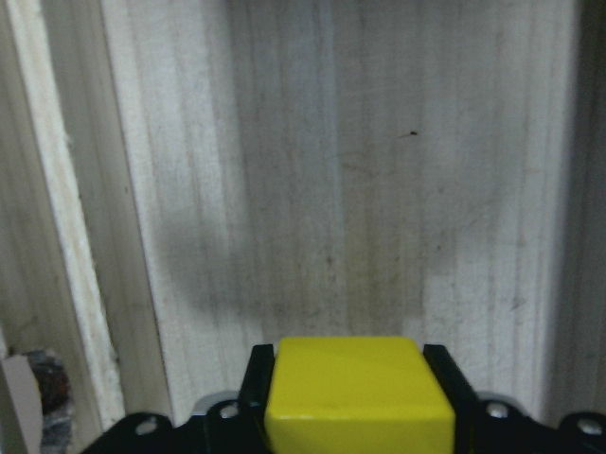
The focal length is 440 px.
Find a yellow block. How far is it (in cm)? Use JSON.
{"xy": [347, 394], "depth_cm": 11.8}
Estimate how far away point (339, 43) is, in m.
0.152
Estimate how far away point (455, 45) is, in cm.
15.4
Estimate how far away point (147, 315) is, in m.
0.173
